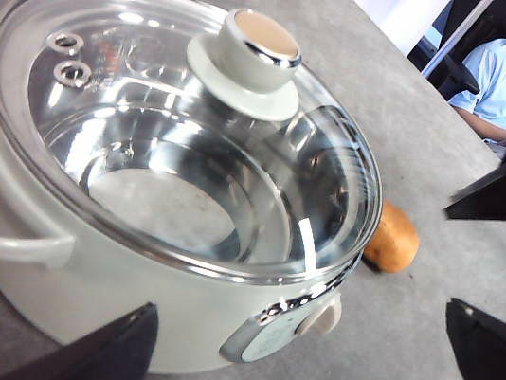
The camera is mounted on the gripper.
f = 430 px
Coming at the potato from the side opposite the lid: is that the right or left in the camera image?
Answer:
right
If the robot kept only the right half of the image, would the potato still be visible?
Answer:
yes
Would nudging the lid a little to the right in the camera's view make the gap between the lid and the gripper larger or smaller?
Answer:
smaller
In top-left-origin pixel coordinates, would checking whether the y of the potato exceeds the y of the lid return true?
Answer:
yes
